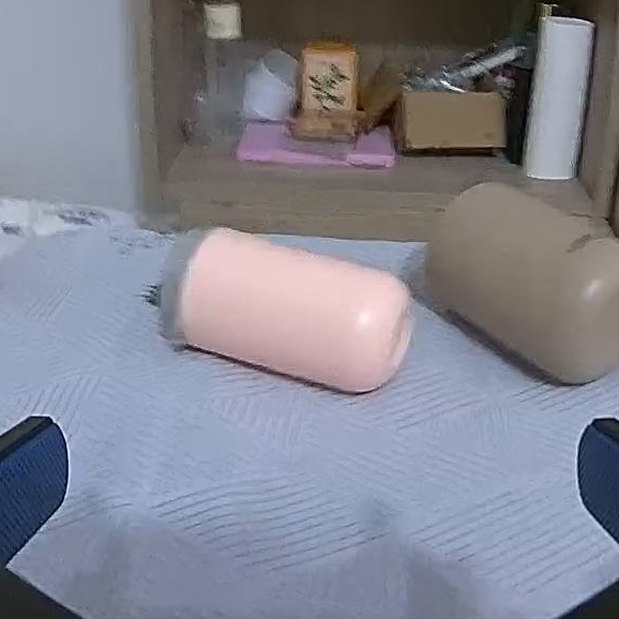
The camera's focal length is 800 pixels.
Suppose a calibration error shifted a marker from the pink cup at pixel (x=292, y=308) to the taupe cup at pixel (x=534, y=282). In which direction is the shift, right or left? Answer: right
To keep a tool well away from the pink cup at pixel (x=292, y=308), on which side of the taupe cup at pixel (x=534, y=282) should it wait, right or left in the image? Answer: right
